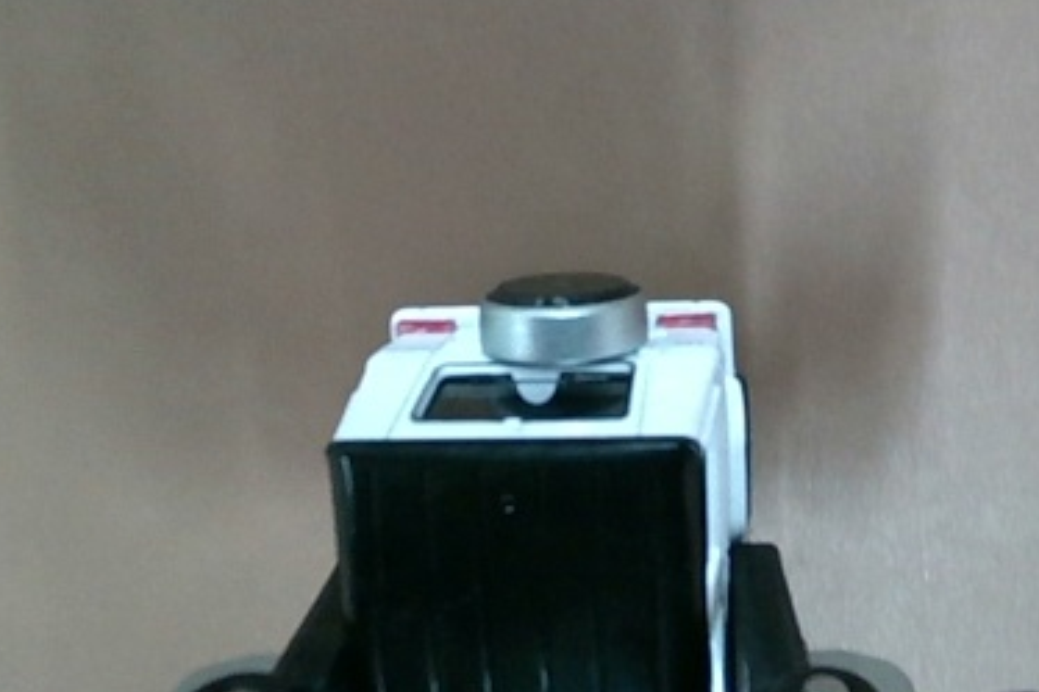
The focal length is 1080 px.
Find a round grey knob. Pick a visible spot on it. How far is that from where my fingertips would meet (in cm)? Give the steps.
Where the fingertips would meet: at (563, 602), depth ≈ 16.4 cm
Round grey knob: at (557, 320), depth ≈ 13.0 cm
Ahead = object depth - fingertip depth = 13.0 - 16.4 = -3.4 cm
Right of the fingertips ≈ 0.1 cm
Down from the fingertips ≈ -4.7 cm
Straight-line distance = √(ahead² + right² + down²) = √((-3.4)² + 0.1² + (-4.7)²) = 5.8 cm
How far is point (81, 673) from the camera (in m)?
0.181
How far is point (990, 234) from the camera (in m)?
0.161
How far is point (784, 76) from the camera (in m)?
0.160
